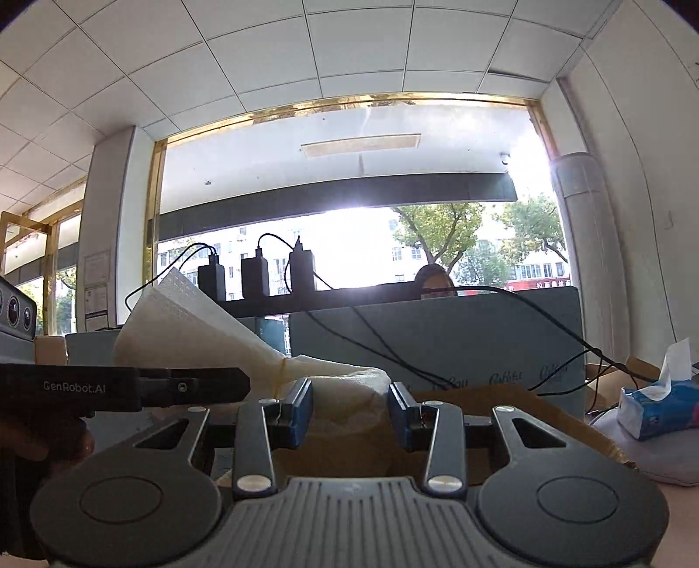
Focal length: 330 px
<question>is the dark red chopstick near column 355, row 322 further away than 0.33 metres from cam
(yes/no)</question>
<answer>No dark red chopstick in view.</answer>
